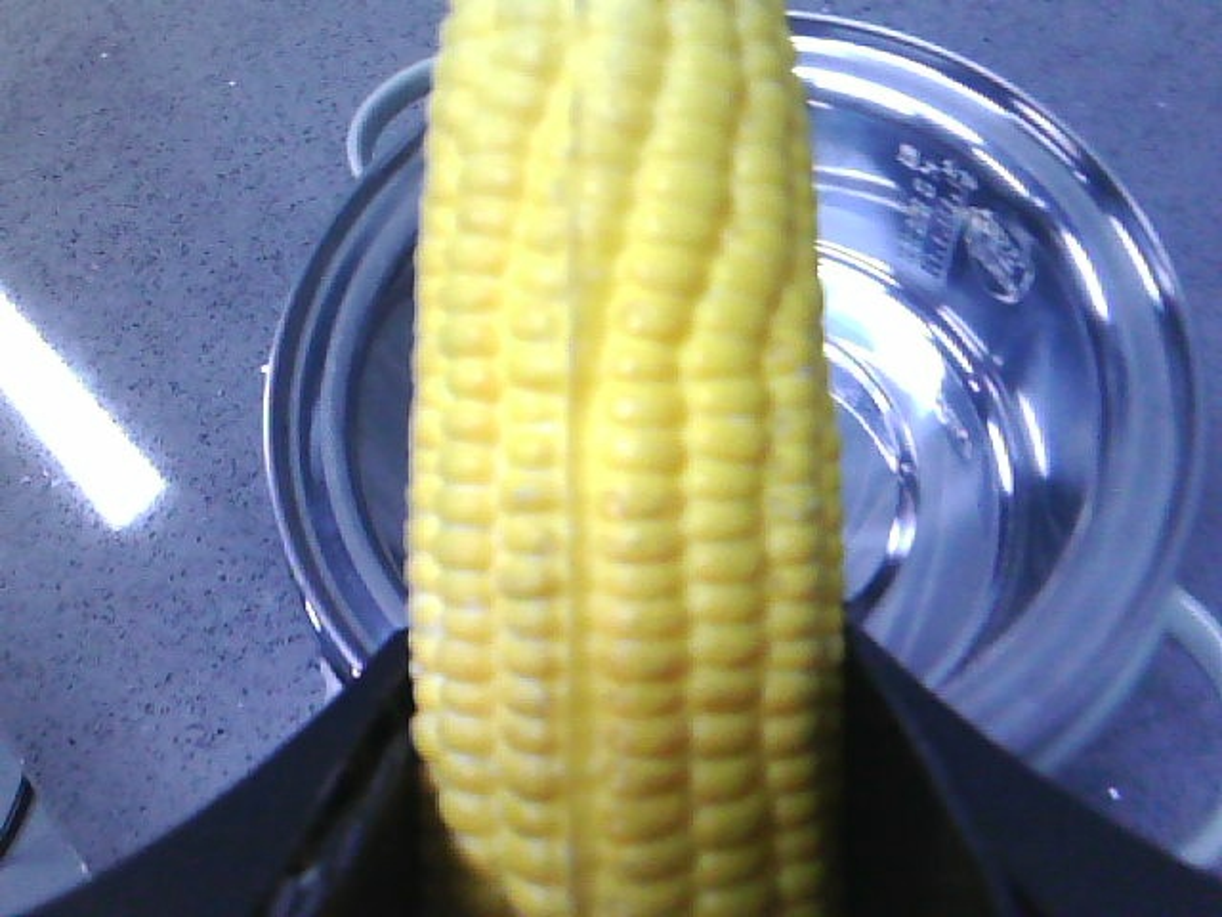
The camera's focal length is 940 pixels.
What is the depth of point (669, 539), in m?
0.082
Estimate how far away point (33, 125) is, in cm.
52.6
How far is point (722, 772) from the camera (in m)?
0.083
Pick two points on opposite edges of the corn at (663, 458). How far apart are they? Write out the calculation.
True size ~ 4.1 cm
Edge pixels: (411, 458), (837, 458)
Size in the image = 837 - 411 = 426 px
